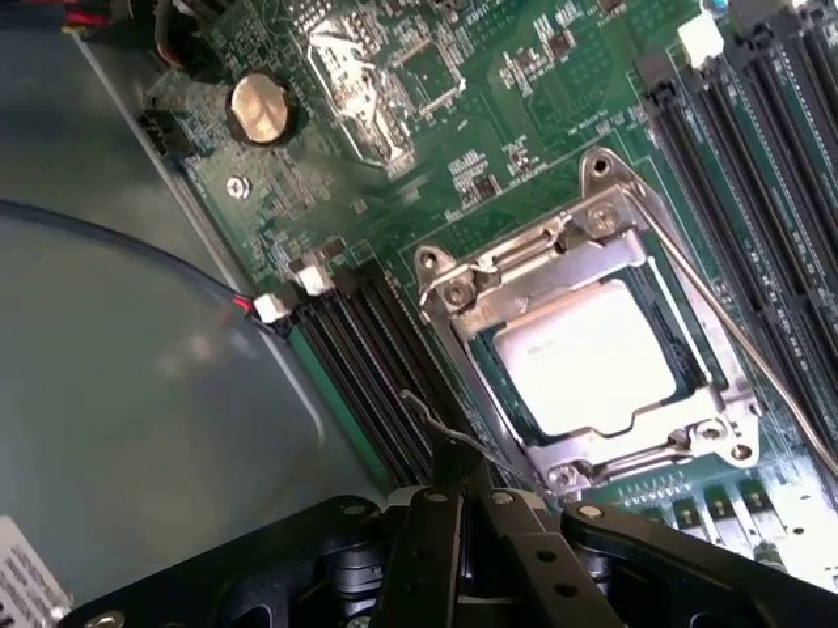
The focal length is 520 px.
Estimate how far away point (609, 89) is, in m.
0.133
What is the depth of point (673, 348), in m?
0.144
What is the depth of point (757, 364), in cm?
14.1
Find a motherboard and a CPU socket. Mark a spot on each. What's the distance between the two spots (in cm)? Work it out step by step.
Motherboard: at (452, 153), depth ≈ 15.0 cm
CPU socket: at (600, 369), depth ≈ 15.0 cm
Gap across the image ≈ 7.6 cm
Depth gap = 15.0 - 15.0 = 0.0 cm
Total distance = √(gap across the image² + depth gap²) = √(7.6² + 0.0²) = 7.6 cm
